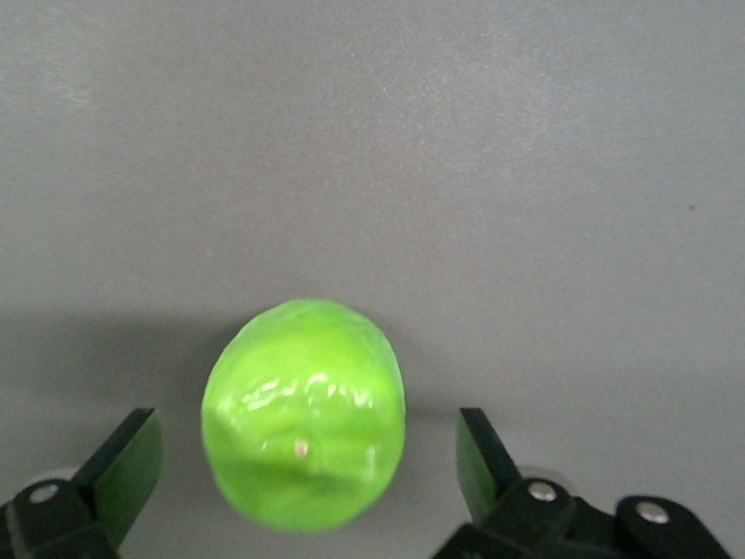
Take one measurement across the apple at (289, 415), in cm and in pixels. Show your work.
Real span: about 6.5 cm
Edges: (201, 415), (405, 415)
Apparent span = 405 - 201 = 204 px
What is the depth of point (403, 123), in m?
0.22
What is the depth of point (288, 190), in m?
0.22
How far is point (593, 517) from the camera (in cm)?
10.2
